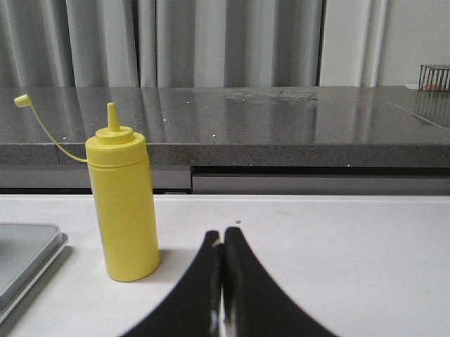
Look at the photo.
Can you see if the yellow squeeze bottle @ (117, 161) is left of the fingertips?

yes

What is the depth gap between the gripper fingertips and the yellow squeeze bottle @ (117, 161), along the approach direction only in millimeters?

225 millimeters

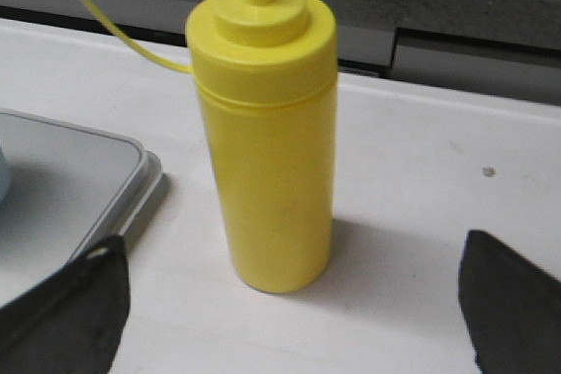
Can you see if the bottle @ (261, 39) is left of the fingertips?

yes

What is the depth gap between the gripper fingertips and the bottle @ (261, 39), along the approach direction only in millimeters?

82 millimeters

